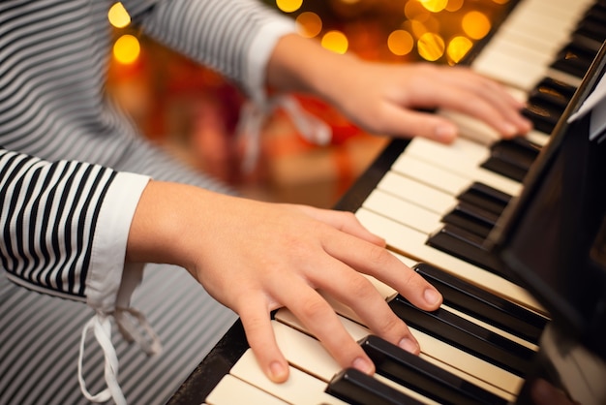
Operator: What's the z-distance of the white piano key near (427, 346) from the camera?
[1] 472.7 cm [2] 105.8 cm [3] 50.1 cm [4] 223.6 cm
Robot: 3
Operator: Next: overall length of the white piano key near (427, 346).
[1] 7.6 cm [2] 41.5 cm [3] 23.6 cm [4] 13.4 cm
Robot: 4
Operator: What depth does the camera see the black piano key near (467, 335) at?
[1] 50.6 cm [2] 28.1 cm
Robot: 1
